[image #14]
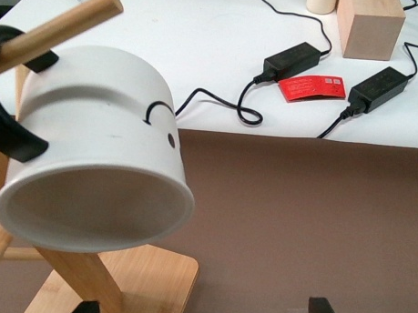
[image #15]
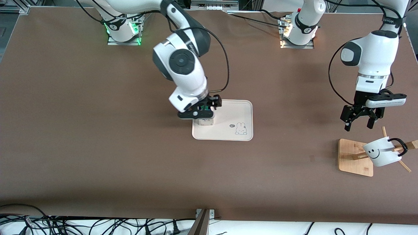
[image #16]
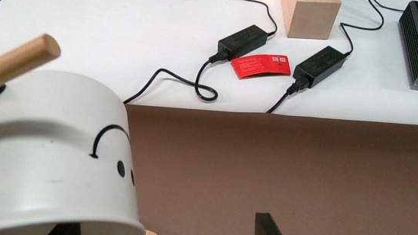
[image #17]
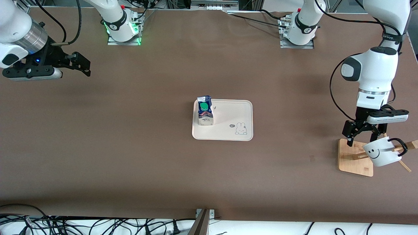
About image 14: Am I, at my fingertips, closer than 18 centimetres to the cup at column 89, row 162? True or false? true
